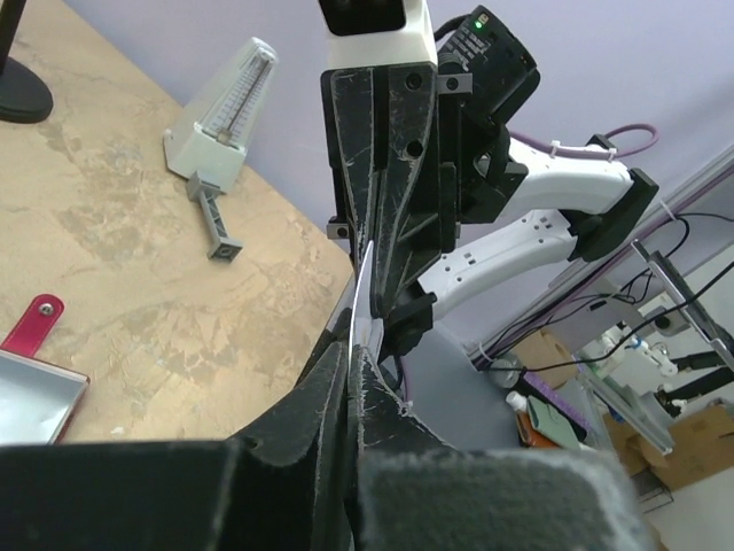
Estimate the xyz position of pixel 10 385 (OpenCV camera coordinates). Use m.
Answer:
(-0.234, 0.068, 0.284)

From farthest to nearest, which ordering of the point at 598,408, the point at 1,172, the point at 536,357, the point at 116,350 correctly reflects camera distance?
the point at 598,408
the point at 536,357
the point at 1,172
the point at 116,350

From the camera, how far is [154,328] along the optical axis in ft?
1.39

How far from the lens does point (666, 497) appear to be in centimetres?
245.0

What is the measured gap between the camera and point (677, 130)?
666 mm

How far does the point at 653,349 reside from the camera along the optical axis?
1311mm

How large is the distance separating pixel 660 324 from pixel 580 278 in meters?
0.18

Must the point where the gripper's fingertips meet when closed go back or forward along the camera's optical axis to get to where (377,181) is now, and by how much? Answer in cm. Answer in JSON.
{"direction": "forward", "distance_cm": 6.2}

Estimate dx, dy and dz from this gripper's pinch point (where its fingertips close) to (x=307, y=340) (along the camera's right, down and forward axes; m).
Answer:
(-0.077, 0.054, 0.424)

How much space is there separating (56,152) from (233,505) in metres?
0.59

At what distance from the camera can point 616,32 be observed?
2.049 feet

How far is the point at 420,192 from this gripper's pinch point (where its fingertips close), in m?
0.12

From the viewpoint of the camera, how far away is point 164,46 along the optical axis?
0.73 m

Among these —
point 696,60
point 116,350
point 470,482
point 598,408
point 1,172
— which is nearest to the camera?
point 470,482

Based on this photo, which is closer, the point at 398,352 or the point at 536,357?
the point at 398,352

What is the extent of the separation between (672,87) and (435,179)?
61.8 cm

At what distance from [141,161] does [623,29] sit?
685 millimetres

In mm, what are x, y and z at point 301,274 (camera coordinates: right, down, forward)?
(-109, -6, 665)

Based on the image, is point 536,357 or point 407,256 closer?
point 407,256

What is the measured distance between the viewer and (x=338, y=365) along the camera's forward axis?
120 millimetres

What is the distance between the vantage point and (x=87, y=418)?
1.080 ft

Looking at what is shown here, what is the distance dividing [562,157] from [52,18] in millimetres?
750

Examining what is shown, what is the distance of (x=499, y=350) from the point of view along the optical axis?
84.4 centimetres

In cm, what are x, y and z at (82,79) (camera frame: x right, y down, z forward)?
(-40.3, -27.5, 61.0)

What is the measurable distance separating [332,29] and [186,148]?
436 mm

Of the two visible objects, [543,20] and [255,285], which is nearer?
[255,285]

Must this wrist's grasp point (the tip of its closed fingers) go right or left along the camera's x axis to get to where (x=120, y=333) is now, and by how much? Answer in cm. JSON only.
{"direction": "left", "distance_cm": 21.7}
